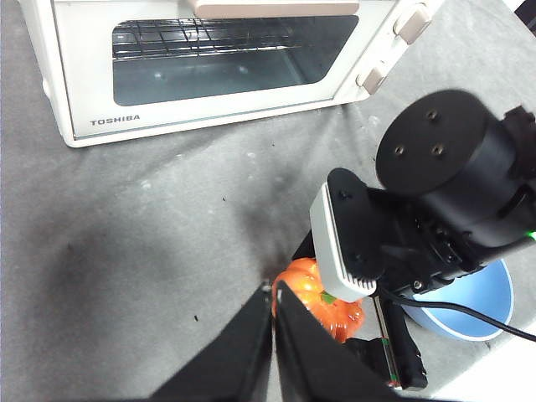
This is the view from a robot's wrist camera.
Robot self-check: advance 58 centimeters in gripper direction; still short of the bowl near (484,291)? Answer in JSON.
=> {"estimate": false}
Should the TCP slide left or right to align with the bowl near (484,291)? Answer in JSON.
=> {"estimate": "right"}
